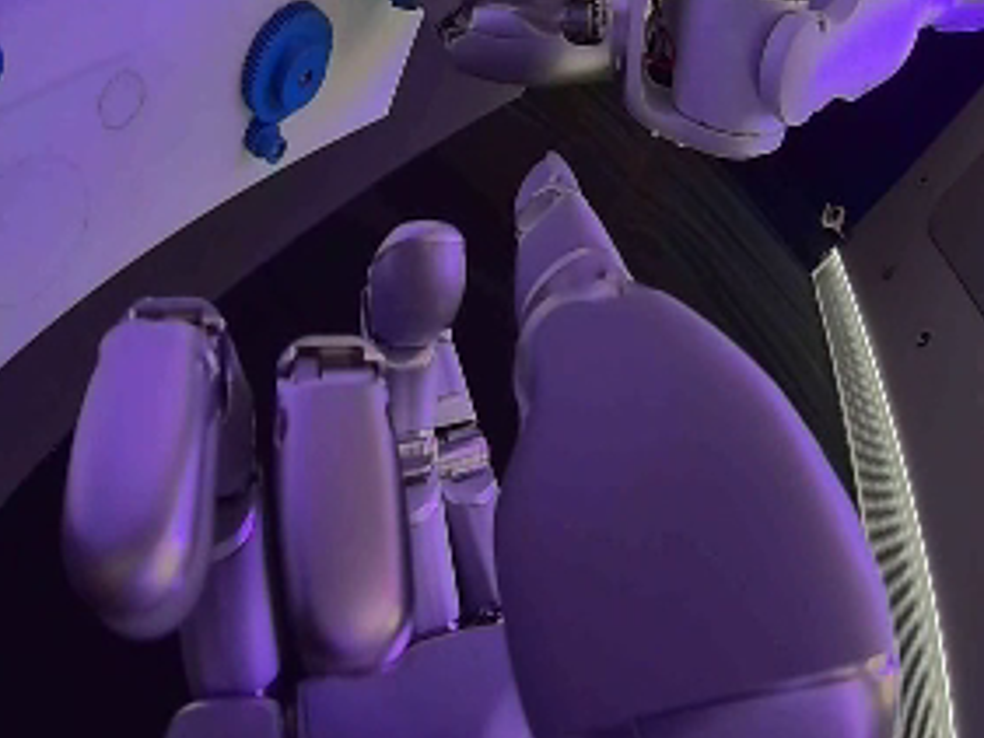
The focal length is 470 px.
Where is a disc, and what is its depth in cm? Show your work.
Pixel: (285, 57)
Endpoints: (287, 5), (287, 117)
Apparent size = 117 − 5 = 112 px
Actual size ≈ 5.0 cm
Distance = focal length × actual size ÷ apparent size = 470 × 5.0 ÷ 112 = 21.0 cm
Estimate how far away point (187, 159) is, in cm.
20.5
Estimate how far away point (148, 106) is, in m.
0.160
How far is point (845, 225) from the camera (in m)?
2.561
